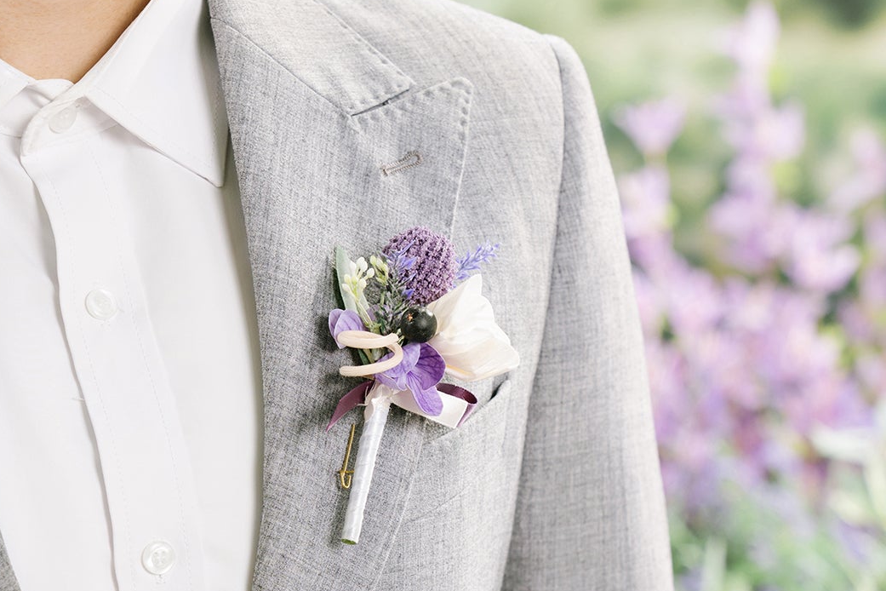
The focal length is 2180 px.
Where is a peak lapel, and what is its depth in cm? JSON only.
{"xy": [289, 232], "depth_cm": 77.6}
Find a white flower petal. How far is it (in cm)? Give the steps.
Location: (470, 332)
Endpoints: (451, 289), (489, 375)
Size in the image = sqrt((489 - 451)^2 + (375 - 289)^2) = 94 px
True size: about 3.3 cm
Depth = focal length * true size / size in the image = 2180 * 3.3 / 94 = 76.5 cm
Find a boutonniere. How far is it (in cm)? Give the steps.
Location: (412, 340)
Endpoints: (353, 542), (443, 236)
Size in the image = sqrt((443 - 353)^2 + (542 - 236)^2) = 319 px
True size: about 11.3 cm
Depth = focal length * true size / size in the image = 2180 * 11.3 / 319 = 77.2 cm
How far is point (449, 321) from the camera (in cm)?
76.9
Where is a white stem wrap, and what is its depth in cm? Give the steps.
Location: (366, 456)
Endpoints: (347, 542), (381, 383)
Size in the image = sqrt((381 - 347)^2 + (542 - 383)^2) = 163 px
True size: about 5.7 cm
Depth = focal length * true size / size in the image = 2180 * 5.7 / 163 = 76.2 cm
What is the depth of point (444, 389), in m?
0.78
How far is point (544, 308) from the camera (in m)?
0.82
